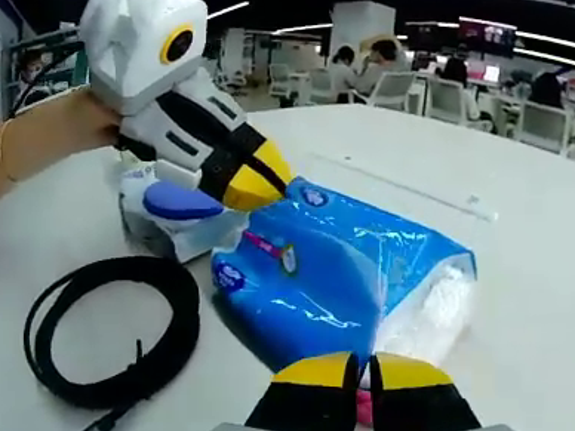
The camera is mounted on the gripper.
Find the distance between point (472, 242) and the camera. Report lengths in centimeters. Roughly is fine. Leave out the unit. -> 25
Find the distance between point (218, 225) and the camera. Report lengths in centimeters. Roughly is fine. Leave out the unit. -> 24
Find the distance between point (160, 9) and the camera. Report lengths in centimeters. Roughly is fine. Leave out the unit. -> 13
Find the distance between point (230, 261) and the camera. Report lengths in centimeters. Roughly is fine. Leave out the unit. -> 18
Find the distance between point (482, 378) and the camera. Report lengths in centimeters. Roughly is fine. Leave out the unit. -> 13
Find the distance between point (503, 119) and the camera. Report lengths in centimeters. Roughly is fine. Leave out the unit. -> 230
